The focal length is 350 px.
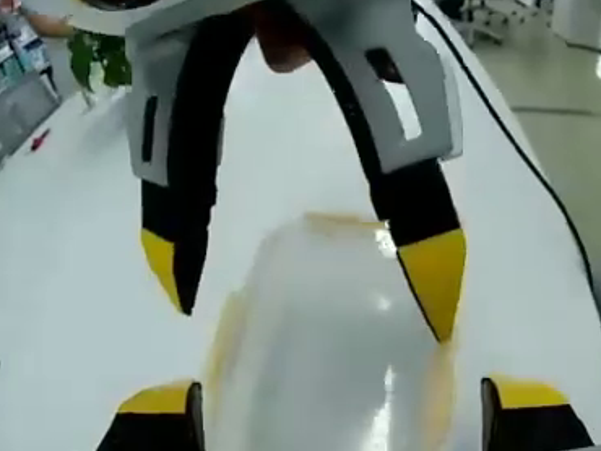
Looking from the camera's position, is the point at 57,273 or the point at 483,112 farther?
the point at 483,112

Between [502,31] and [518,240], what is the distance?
142.50 inches

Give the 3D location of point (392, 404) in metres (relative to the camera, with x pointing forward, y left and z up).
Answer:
(0.189, -0.055, -0.113)

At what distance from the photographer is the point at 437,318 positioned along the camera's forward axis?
0.364ft

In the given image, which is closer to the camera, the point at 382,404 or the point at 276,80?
the point at 382,404

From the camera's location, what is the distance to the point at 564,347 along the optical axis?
0.176 meters

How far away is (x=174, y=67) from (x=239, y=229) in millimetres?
221

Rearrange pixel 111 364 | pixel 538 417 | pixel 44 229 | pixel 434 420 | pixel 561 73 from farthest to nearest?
pixel 561 73 → pixel 44 229 → pixel 111 364 → pixel 434 420 → pixel 538 417

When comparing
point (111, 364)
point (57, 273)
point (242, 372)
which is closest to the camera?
point (242, 372)

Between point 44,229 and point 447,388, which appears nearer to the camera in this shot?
point 447,388

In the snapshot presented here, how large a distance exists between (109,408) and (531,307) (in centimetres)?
33.7

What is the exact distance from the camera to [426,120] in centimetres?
8.6

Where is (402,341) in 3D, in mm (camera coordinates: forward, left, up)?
(216, -67, -79)

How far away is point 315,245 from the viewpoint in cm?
28.9

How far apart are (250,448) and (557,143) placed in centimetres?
200.5

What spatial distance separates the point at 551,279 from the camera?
0.698ft

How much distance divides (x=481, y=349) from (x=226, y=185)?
0.294m

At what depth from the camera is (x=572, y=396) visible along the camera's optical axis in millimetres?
152

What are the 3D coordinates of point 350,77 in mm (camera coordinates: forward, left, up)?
(84, -12, 39)

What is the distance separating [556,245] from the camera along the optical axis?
230 millimetres

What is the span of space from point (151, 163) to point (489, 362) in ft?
0.738

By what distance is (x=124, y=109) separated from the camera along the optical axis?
641 mm

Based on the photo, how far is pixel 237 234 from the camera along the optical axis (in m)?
0.317
